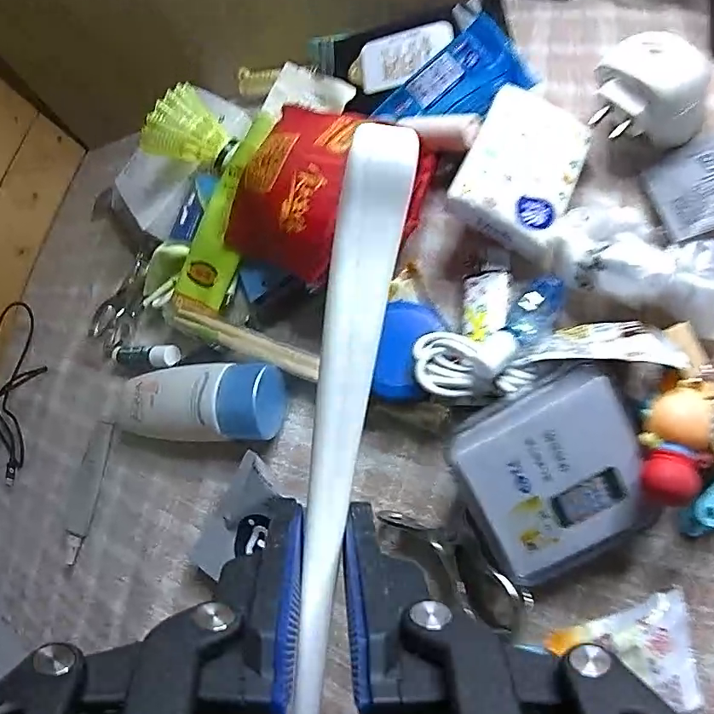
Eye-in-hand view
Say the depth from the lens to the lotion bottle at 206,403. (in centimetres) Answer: 29
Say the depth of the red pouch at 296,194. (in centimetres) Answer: 26
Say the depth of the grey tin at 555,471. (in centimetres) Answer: 17
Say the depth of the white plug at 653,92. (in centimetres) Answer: 18
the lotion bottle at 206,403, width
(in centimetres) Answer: 5
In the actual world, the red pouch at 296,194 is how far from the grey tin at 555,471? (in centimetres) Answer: 19
